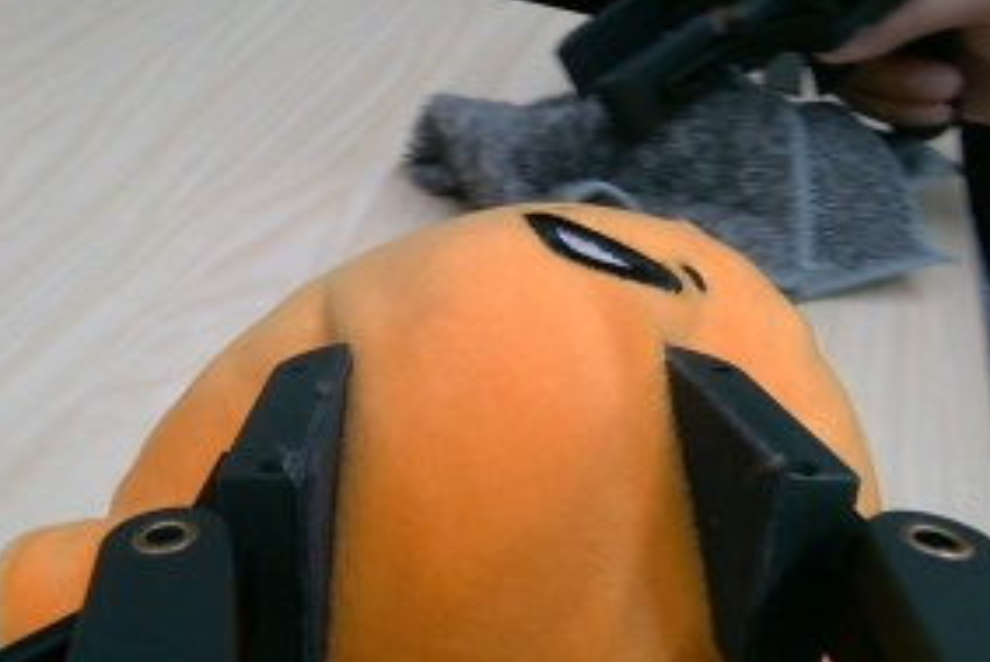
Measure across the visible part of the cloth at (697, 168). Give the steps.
Actual size ≈ 18.4 cm
Edge pixels: (438, 95), (922, 232)
Size in pixels = sqrt((922 - 438)^2 + (232 - 95)^2) = 503 px
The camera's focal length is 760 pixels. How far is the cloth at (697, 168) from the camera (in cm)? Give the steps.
Depth = focal length * actual size / size in pixels = 760 * 18.4 / 503 = 27.8 cm
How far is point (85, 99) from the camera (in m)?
0.33
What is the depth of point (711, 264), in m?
0.13
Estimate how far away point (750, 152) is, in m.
0.27
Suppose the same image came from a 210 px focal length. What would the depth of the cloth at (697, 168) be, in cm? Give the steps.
Depth = focal length * actual size / size in pixels = 210 * 18.4 / 503 = 7.7 cm
